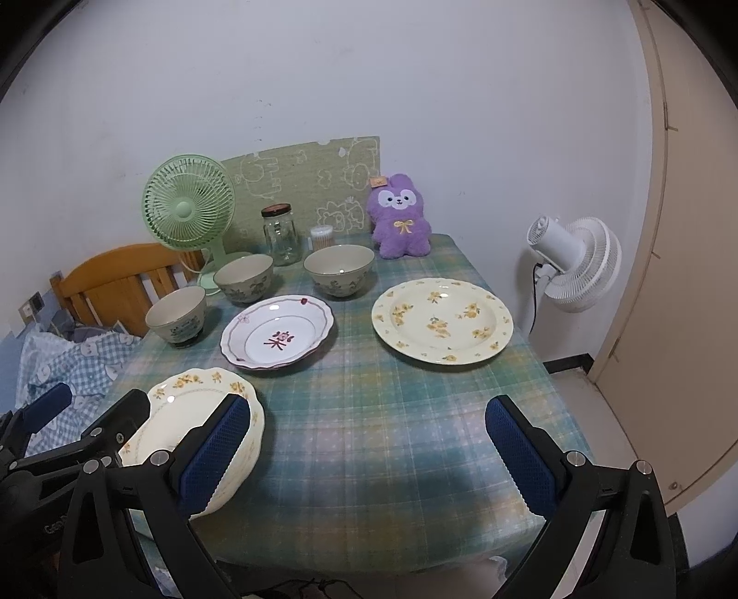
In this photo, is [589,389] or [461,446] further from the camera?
[589,389]

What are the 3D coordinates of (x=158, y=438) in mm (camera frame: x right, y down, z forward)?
(-266, 157, 266)

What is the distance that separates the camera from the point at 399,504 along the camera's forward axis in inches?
8.67

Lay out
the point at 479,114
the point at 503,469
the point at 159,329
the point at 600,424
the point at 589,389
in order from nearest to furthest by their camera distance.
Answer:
the point at 503,469
the point at 159,329
the point at 479,114
the point at 600,424
the point at 589,389

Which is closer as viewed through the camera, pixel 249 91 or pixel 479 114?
pixel 249 91

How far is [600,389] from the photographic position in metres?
1.025

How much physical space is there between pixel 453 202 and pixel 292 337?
1.899ft

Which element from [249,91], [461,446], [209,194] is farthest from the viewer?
[249,91]

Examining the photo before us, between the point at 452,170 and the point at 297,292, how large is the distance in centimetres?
51.6

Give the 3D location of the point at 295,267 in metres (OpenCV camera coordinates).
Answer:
(-0.168, -0.115, 0.652)

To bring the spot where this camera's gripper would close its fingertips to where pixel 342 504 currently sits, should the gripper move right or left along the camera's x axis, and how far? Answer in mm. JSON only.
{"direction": "left", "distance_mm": 24}

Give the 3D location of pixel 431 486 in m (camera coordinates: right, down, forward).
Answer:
(0.061, 0.163, 0.232)

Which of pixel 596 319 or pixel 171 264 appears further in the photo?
pixel 596 319

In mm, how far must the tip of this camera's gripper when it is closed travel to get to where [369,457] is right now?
173

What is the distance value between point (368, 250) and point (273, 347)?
24.5cm

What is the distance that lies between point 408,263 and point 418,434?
416 mm

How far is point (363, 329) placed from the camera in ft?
1.436

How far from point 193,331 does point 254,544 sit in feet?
1.154

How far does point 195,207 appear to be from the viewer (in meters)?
0.464

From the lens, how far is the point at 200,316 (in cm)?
42.3

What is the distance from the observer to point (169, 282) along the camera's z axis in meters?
0.776

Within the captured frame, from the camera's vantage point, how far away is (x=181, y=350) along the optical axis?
16.80 inches

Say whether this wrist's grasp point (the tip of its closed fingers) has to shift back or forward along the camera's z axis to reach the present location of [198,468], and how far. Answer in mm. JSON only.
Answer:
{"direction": "back", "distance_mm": 64}

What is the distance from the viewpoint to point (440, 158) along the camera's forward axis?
0.648 meters

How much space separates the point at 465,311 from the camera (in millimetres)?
439

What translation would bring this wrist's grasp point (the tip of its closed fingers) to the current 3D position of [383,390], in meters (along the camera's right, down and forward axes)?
(0.020, 0.054, 0.208)

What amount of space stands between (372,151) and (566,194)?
24.81 inches
